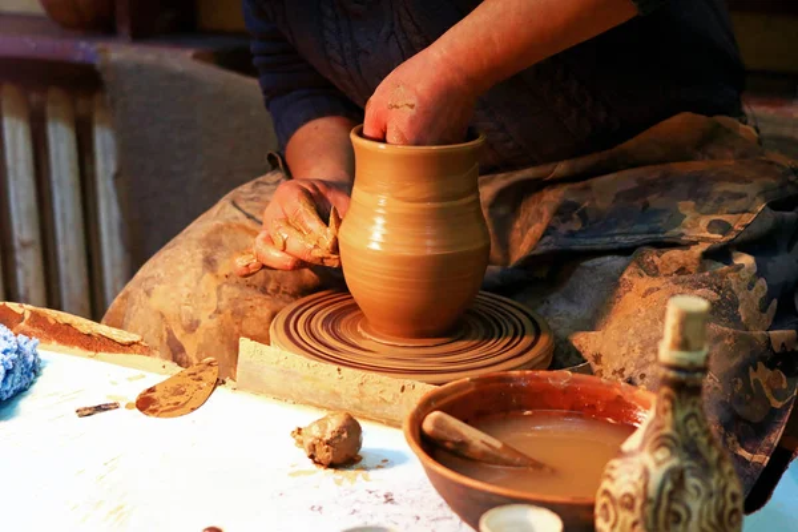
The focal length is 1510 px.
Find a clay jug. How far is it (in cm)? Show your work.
Location: (414, 236)
Edge pixels: (411, 337), (416, 148)
Size in the image = √((416 - 411)² + (337 - 148)²) = 189 px
Physical size ≈ 19.6 cm
Distance from the camera = focal length × physical size / size in the image = 1510 × 19.6 / 189 = 156.6 cm
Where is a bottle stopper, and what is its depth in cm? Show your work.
Location: (685, 333)
Edge pixels: (681, 369), (689, 295)
Size in the image = √((689 - 681)² + (369 - 295)²) = 74 px
Physical size ≈ 5.4 cm
Distance from the camera = focal length × physical size / size in the image = 1510 × 5.4 / 74 = 110.2 cm
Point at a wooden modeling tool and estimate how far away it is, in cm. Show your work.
Location: (475, 443)
Edge pixels: (422, 423), (553, 471)
Size in the image = √((553 - 422)² + (471 - 423)²) = 140 px
Physical size ≈ 11.5 cm
Distance from the camera = focal length × physical size / size in the image = 1510 × 11.5 / 140 = 124.0 cm
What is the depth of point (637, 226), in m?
1.702
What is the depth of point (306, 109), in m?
2.000
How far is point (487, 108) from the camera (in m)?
1.803
